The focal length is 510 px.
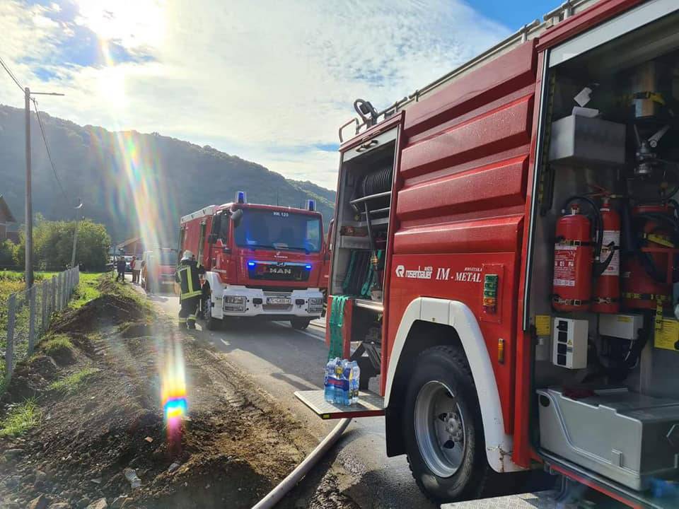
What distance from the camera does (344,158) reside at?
5.41 metres

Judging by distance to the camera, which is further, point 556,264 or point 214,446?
point 214,446

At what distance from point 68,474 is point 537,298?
3853 mm

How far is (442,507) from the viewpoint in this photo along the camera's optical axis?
2.64 meters

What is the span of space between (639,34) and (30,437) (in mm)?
5773

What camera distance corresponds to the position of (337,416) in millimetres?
3971

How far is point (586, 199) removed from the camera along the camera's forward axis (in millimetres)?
2705

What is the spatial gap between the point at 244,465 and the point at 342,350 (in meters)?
1.47

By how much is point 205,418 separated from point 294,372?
2.44 metres

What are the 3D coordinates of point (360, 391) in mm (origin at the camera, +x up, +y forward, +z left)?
(-1265, 4734, -193)

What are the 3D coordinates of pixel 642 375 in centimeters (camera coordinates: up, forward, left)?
(-66, 278, -164)

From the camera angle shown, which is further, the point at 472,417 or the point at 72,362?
the point at 72,362

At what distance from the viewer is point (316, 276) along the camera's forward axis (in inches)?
468

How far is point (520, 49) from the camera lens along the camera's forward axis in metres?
2.97

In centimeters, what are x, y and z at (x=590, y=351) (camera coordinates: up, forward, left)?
(-53, 279, -137)

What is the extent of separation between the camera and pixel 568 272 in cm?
266

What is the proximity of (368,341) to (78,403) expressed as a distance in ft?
11.1

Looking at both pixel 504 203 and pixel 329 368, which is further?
pixel 329 368

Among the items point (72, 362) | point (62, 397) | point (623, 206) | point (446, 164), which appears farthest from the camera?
point (72, 362)

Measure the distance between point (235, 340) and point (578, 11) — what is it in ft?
29.2

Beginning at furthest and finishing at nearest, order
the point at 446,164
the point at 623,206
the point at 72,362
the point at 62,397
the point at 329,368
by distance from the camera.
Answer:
the point at 72,362, the point at 62,397, the point at 329,368, the point at 446,164, the point at 623,206

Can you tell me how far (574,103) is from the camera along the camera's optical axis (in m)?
2.86

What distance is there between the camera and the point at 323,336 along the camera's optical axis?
1124 cm
